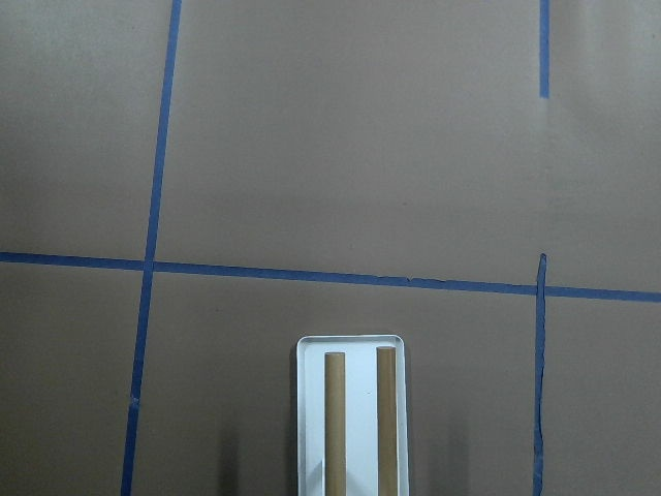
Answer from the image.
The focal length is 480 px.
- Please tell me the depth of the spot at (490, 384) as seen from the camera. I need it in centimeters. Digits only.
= 48.1
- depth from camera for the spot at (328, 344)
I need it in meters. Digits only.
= 0.483
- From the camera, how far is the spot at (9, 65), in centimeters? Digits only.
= 51.4
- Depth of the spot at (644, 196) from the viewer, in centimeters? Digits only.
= 50.4
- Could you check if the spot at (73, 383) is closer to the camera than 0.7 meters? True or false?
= True.
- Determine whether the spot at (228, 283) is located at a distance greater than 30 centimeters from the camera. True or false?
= True.
